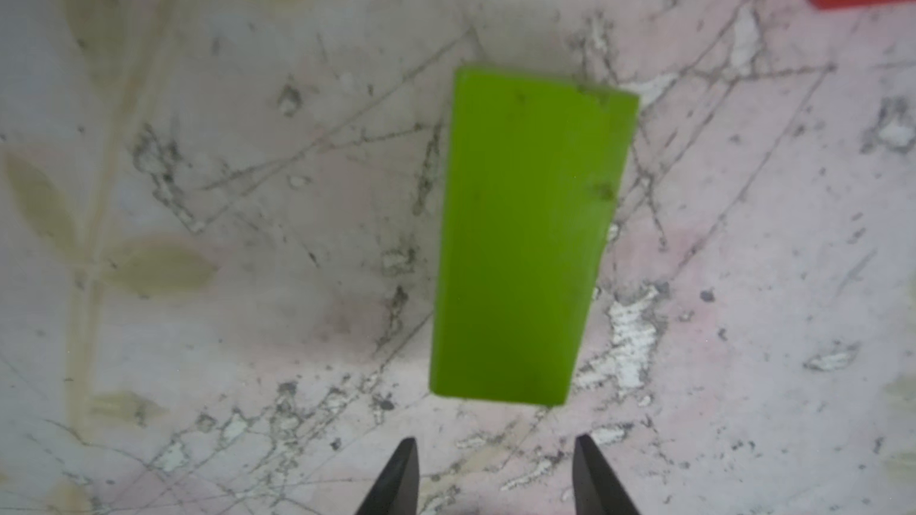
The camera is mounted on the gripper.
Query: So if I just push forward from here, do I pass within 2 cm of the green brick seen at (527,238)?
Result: Nope.
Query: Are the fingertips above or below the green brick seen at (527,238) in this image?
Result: Below.
